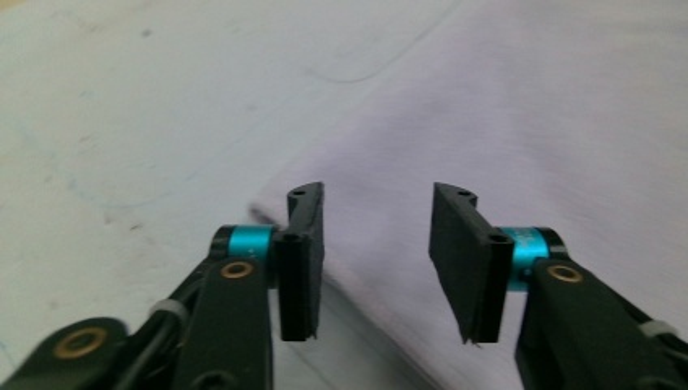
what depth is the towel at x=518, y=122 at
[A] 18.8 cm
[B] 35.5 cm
A

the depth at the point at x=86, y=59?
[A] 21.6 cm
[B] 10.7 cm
A

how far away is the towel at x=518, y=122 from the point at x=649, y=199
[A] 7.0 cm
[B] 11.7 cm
A

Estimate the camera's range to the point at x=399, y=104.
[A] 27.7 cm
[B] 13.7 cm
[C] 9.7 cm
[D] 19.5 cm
D

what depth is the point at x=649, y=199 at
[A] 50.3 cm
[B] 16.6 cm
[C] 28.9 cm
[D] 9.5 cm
B

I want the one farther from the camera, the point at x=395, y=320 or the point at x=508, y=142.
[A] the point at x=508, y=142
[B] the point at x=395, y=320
A

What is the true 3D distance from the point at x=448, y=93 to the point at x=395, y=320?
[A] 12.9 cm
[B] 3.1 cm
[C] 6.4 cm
A

